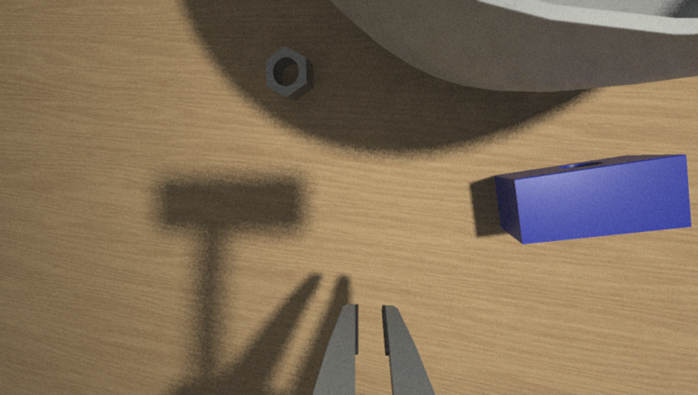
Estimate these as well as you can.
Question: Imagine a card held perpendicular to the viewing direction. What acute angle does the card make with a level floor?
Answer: 14 deg.

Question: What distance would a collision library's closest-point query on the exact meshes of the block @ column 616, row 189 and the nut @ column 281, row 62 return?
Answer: 12.4 cm.

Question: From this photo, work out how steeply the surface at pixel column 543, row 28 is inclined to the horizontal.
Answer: 87 deg.

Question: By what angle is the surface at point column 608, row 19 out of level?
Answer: 0 deg.

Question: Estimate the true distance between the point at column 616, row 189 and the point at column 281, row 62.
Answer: 18.7 cm.

